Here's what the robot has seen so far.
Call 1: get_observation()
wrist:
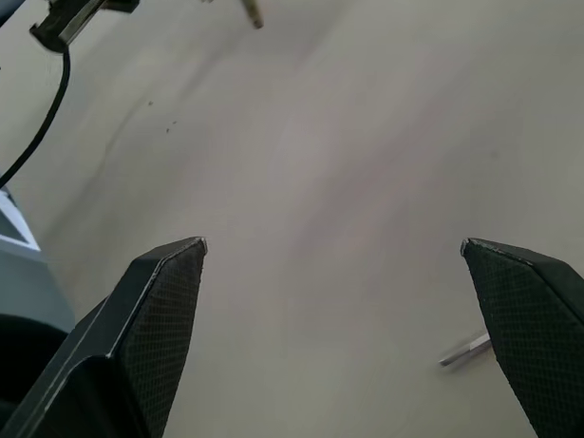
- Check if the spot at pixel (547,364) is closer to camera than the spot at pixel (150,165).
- yes
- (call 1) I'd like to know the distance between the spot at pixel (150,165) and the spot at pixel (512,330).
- 25.0 cm
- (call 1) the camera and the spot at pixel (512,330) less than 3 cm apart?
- no
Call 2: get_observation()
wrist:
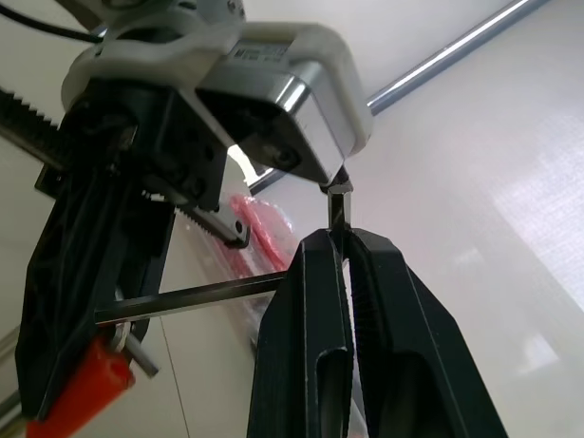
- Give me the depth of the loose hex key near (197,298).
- 10.0 cm
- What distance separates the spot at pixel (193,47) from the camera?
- 11.1 cm
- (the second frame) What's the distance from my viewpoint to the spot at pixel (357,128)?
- 11.3 cm
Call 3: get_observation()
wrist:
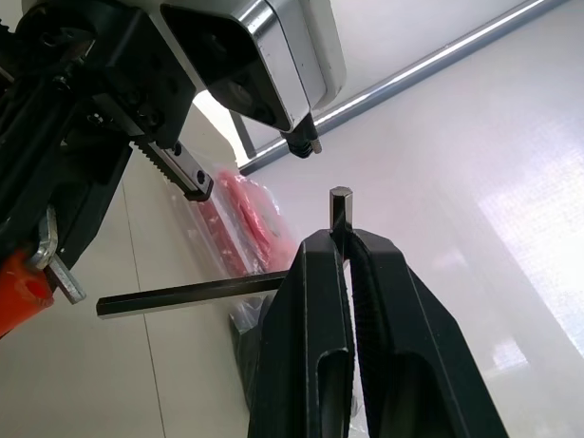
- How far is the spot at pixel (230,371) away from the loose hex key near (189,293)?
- 33.3 cm
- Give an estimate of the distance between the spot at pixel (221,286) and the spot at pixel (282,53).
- 6.9 cm
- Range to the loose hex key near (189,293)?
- 11.2 cm
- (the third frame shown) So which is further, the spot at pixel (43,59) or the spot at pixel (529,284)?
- the spot at pixel (529,284)
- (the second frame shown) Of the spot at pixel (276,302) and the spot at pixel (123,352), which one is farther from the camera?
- the spot at pixel (123,352)
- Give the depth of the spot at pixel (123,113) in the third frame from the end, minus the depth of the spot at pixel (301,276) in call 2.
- 23.5 cm
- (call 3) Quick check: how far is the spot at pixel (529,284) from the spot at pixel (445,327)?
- 76.1 cm
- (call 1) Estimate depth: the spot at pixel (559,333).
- 6.6 cm
